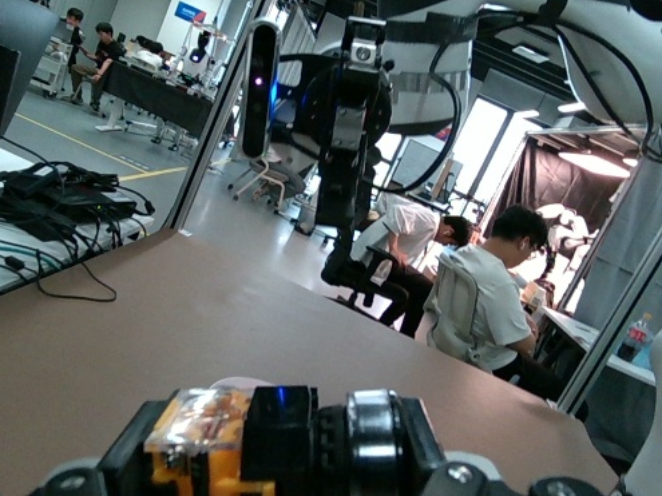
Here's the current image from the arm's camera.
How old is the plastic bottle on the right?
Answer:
Can't tell from the photo
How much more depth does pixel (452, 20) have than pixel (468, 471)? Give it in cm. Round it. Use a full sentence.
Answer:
The depth gap between pixel (468, 471) and the farther pixel (452, 20) is 31 centimetres.
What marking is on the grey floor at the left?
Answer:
Yellow lines
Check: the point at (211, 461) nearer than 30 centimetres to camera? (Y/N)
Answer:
Y.
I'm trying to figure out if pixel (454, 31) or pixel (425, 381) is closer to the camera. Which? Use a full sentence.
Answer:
Of pixel (454, 31) and pixel (425, 381), the camera is closer to pixel (454, 31).
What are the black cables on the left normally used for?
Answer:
They are used to carry power or data between devices.
